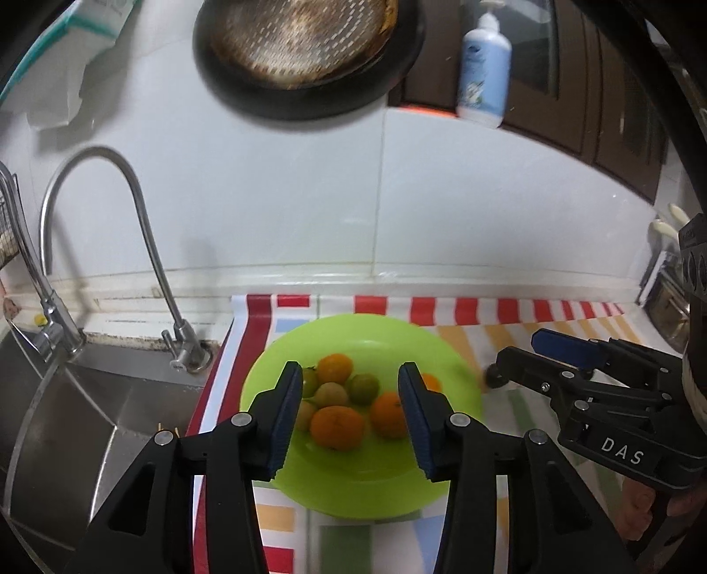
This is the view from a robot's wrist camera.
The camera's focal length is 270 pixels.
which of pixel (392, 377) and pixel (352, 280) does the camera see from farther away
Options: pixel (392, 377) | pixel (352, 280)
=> pixel (352, 280)
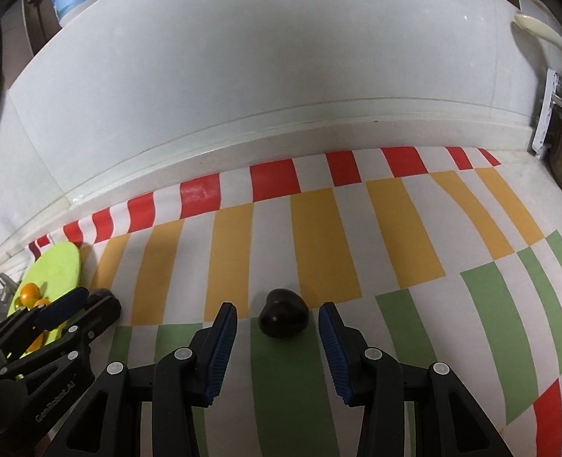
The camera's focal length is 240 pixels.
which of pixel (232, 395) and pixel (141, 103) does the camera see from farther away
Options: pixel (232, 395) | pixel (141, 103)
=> pixel (141, 103)
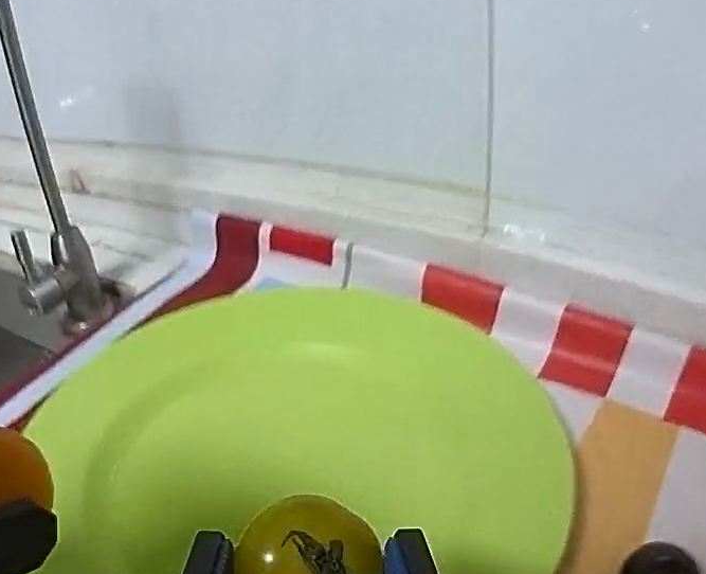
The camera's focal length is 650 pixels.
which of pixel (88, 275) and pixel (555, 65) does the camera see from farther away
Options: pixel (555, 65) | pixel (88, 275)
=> pixel (88, 275)
